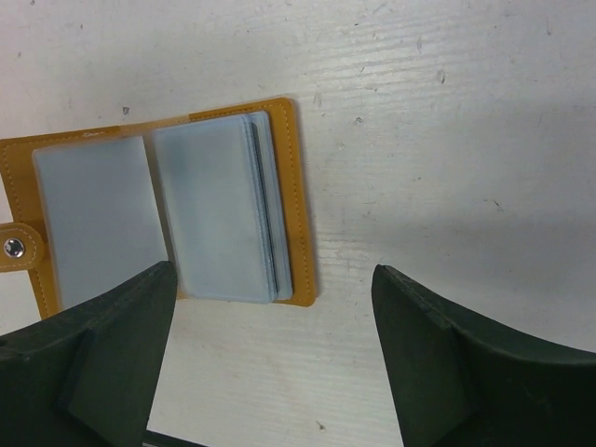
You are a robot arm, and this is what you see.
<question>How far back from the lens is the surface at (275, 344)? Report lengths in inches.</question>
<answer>Around 9.0 in</answer>
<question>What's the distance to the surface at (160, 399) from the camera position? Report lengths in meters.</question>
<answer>Around 0.274 m</answer>
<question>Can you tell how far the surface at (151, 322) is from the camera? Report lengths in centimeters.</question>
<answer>Around 11.8 cm</answer>
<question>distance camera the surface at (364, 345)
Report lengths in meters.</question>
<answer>Around 0.210 m</answer>
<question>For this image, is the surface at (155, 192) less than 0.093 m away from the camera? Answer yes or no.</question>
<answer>No</answer>
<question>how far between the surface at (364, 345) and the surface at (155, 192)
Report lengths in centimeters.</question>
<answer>Around 13.8 cm</answer>
